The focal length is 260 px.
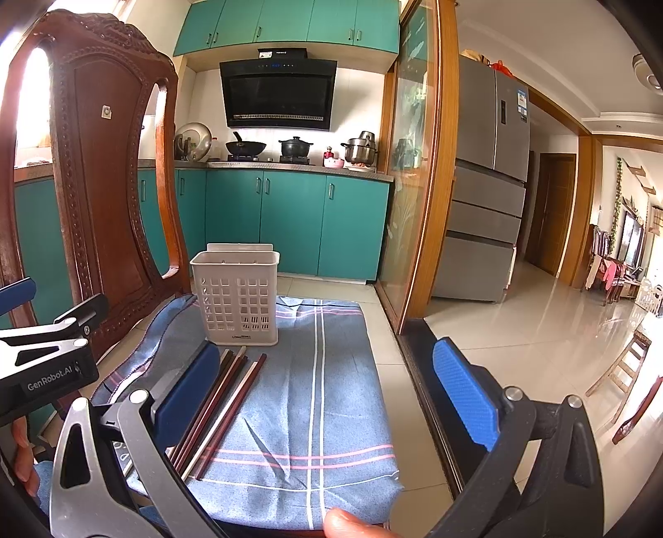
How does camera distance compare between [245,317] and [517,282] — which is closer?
[245,317]

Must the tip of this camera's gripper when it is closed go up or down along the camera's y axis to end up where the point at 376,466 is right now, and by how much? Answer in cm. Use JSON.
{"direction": "down", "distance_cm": 17.3}

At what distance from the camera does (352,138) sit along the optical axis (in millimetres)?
1900

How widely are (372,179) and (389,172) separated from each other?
233 millimetres

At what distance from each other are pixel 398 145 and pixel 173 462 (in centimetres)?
180.6

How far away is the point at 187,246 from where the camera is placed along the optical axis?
4.657ft

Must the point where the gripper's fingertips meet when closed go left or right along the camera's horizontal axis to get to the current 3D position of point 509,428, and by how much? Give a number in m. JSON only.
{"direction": "right", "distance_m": 0.053}

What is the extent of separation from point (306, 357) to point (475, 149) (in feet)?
5.408

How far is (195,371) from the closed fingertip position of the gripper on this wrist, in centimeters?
6.9

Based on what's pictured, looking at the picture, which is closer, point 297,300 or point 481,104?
point 297,300

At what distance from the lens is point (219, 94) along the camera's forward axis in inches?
67.57

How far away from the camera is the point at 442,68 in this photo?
78.5 cm

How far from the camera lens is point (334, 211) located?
1632 mm

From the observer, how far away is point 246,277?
378 mm

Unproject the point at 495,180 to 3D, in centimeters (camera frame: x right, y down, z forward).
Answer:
(113.8, -60.6, 139.0)

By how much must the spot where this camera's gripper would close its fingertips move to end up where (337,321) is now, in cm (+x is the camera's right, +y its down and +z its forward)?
(1.7, 6.6, 36.8)

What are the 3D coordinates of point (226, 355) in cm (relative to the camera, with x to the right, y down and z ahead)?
(-16.9, 14.3, 38.2)

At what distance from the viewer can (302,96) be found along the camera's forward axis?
5.308ft

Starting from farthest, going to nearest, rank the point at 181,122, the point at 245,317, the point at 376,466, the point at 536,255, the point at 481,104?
the point at 536,255, the point at 181,122, the point at 481,104, the point at 245,317, the point at 376,466

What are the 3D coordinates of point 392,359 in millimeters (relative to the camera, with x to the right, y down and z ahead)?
(289, 409, 1085)

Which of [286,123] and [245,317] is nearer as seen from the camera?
[245,317]

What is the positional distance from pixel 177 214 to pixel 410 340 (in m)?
1.143

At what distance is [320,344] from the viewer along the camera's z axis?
0.431 meters

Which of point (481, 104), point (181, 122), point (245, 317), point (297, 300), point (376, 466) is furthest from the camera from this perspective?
point (181, 122)

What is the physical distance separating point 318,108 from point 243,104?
610mm

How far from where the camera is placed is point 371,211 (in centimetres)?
163.5

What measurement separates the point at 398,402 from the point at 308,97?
2.020 metres
